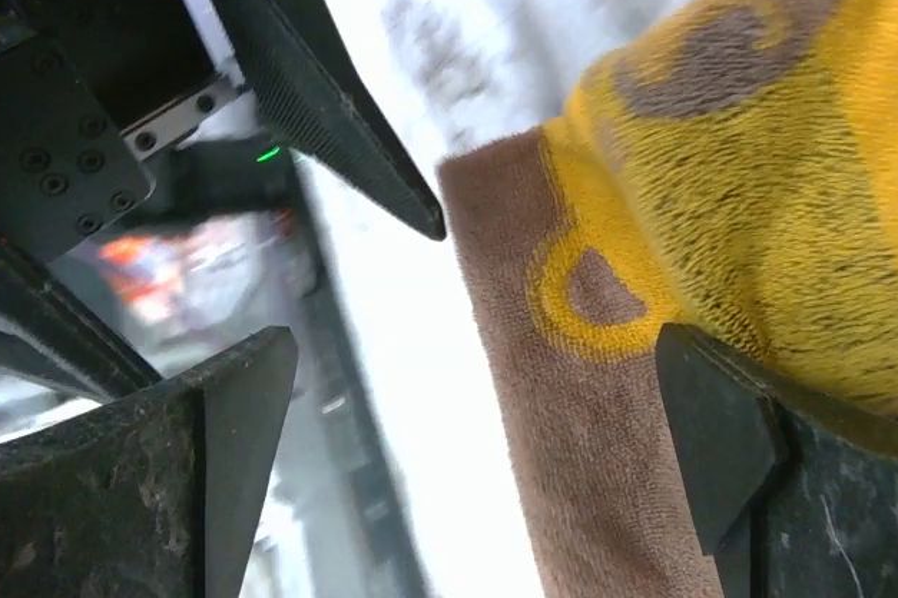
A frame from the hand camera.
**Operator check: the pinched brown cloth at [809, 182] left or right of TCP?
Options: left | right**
right

